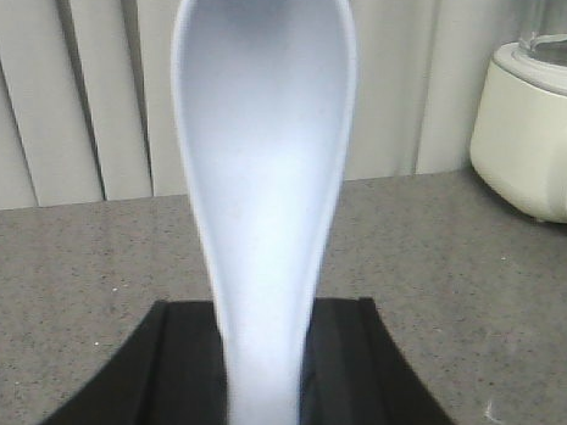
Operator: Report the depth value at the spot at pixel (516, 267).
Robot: 65.8 cm
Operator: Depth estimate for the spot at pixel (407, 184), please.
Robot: 81.0 cm
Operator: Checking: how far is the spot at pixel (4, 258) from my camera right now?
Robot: 65.8 cm
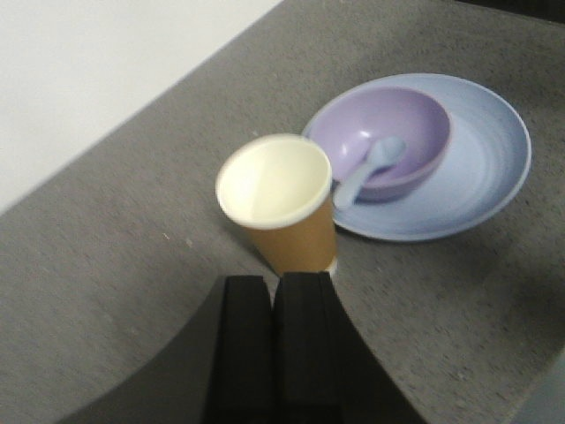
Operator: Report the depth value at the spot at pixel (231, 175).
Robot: 35.1 cm
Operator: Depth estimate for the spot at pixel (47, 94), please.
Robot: 57.7 cm
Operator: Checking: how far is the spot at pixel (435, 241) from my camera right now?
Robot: 40.2 cm
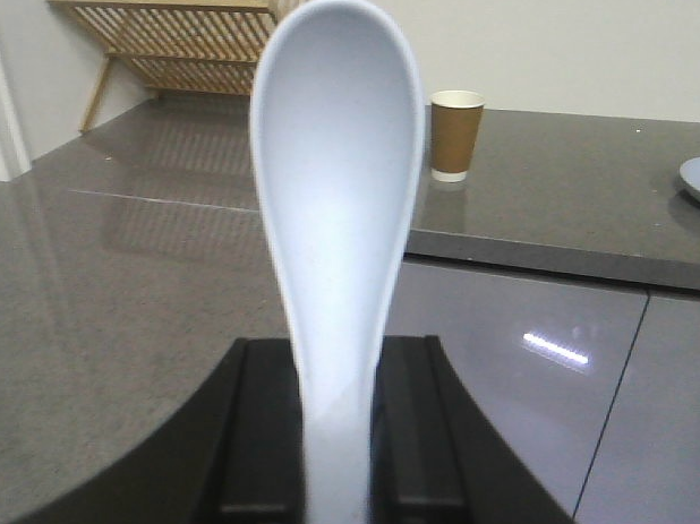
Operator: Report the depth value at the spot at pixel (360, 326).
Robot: 11.3 cm
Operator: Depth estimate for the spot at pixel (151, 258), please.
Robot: 76.4 cm
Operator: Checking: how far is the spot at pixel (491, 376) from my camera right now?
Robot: 89.5 cm
